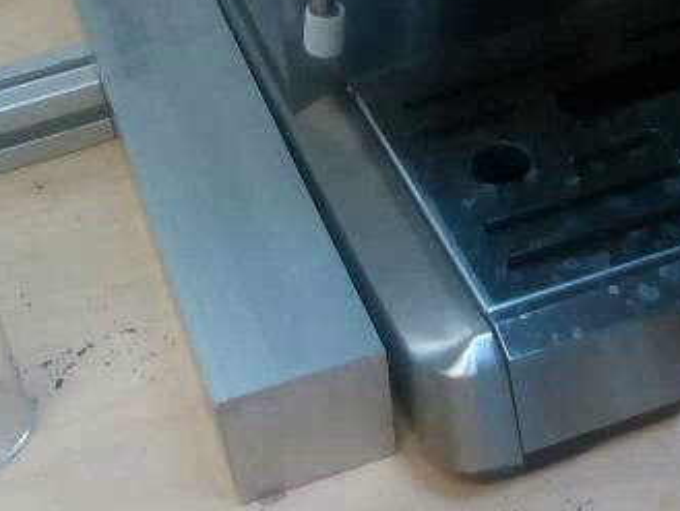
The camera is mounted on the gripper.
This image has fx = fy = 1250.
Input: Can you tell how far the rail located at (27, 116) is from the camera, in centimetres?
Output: 48.1
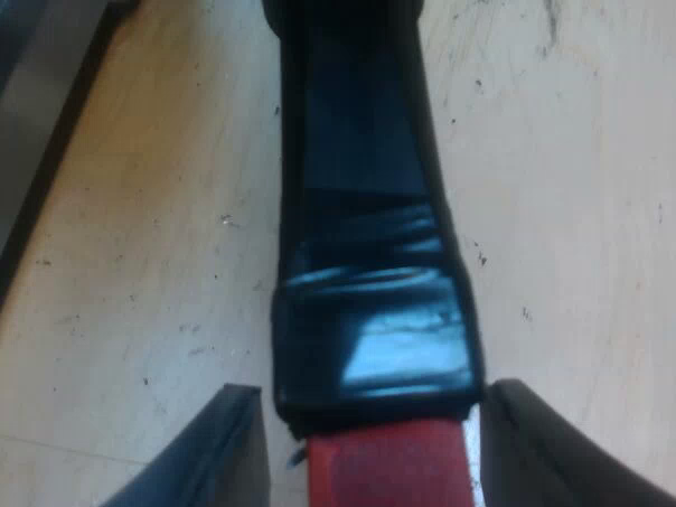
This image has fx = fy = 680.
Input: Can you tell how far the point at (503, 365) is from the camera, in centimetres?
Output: 24.1
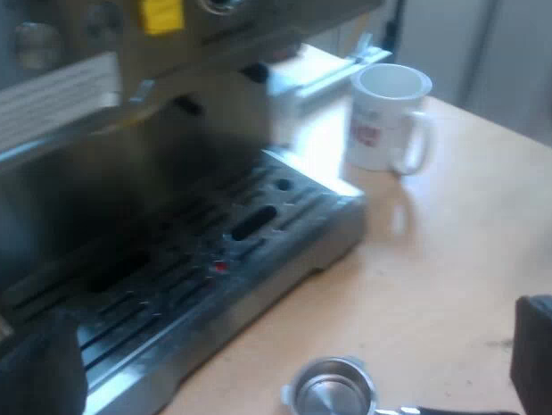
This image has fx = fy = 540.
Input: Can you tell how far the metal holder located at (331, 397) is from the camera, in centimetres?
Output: 37.9
